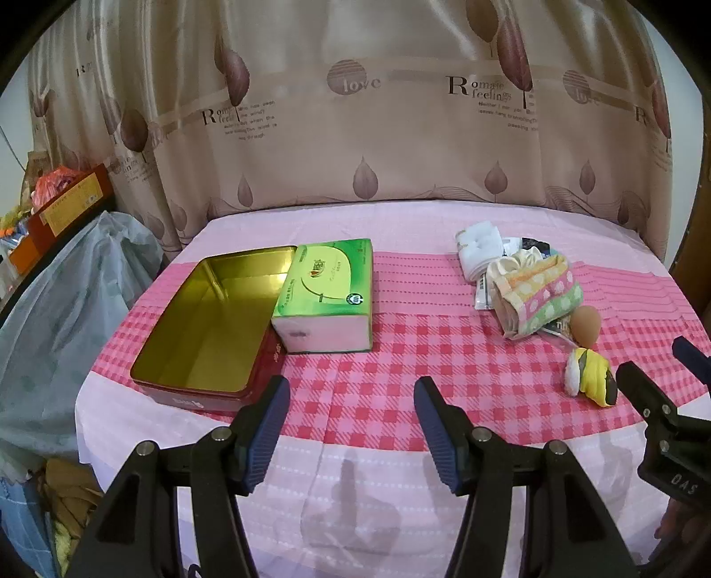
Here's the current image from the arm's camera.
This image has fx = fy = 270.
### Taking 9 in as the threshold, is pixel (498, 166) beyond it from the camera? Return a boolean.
True

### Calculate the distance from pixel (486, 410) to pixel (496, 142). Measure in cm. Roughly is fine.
Best guess: 49 cm.

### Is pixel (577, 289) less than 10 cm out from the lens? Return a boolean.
False

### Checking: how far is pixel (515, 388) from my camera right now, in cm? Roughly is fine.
Its depth is about 23 cm.

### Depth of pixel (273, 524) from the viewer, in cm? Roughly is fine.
I'd estimate 16 cm.

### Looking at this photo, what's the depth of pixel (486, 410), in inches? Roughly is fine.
Pixel (486, 410) sits about 9 in away.

